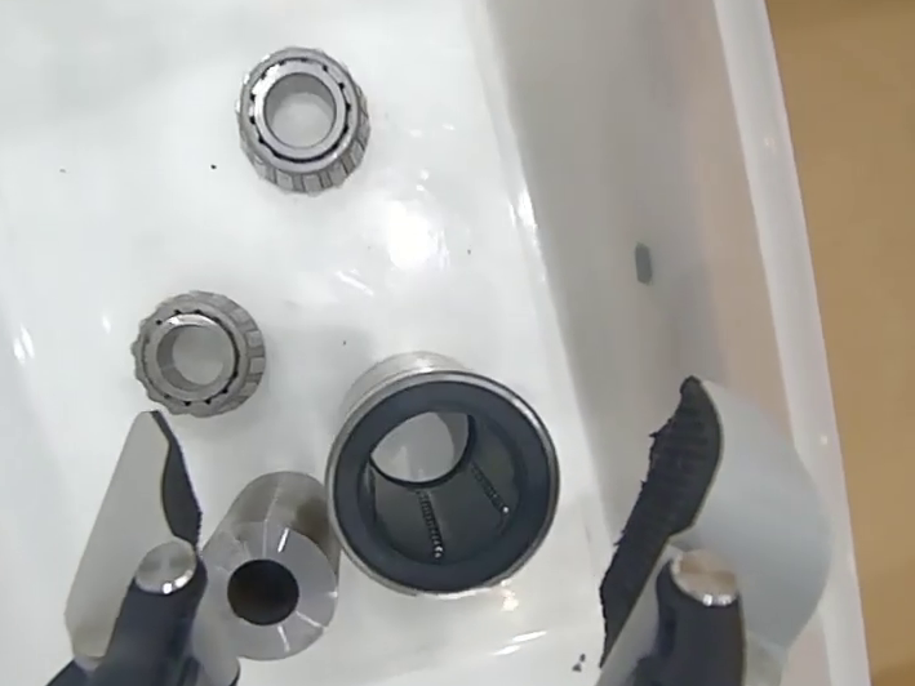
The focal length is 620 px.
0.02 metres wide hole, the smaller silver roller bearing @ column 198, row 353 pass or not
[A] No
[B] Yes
[A] No
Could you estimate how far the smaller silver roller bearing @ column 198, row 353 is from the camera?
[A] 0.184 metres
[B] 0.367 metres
[A] 0.184 metres
